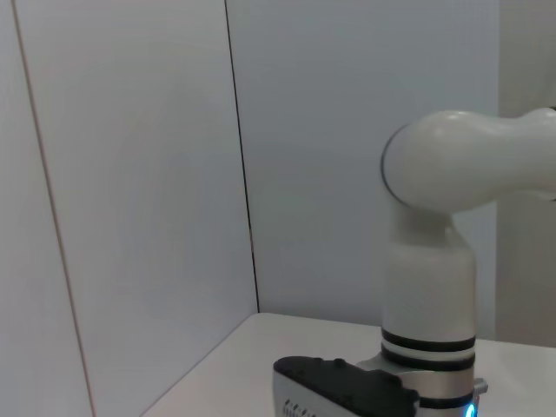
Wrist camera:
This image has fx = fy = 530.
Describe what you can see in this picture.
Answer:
A white robot arm with black rings stands on a pale surface at the right. Plain light-coloured panels with thin dark seams rise behind it and to the left. A black and silver device with a small blue light nearby sits at the bottom of the view.
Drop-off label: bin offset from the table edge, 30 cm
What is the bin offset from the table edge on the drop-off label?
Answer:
30 cm
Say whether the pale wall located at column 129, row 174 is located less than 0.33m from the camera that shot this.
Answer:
No.
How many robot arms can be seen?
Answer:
There is one robot arm in view.
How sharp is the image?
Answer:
Rather soft and slightly blurry.
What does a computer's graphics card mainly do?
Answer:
It processes and produces the images shown on the screen.
